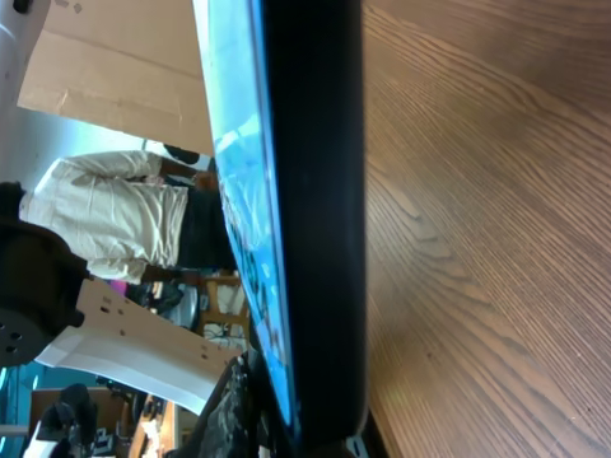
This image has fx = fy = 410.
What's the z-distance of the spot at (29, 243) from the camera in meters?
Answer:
0.358 metres.
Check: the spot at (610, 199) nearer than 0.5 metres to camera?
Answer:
Yep.
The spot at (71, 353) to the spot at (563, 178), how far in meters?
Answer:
0.444 metres.
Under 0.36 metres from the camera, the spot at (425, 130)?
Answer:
Nope.
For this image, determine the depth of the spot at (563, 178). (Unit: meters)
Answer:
0.324 metres.
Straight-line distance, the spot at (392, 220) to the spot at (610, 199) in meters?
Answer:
0.236 metres.
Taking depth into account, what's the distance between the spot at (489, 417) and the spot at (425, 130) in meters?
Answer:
0.297 metres.
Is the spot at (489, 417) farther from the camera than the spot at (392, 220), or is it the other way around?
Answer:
The spot at (392, 220).
